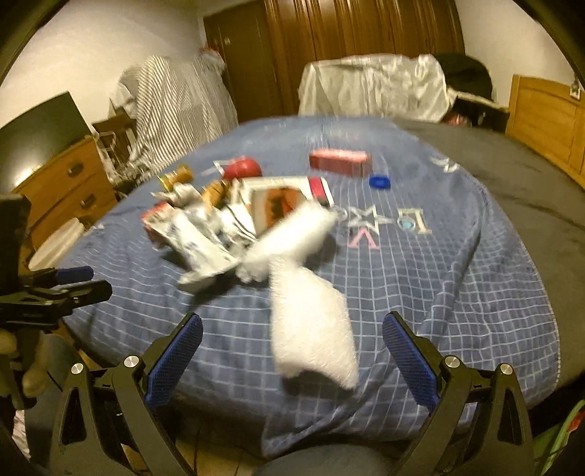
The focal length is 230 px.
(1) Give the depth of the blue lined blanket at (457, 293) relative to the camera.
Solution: 17.2 centimeters
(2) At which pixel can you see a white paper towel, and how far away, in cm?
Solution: (311, 330), 14.5 centimeters
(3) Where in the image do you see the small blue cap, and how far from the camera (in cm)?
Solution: (380, 182), 34.0 centimeters
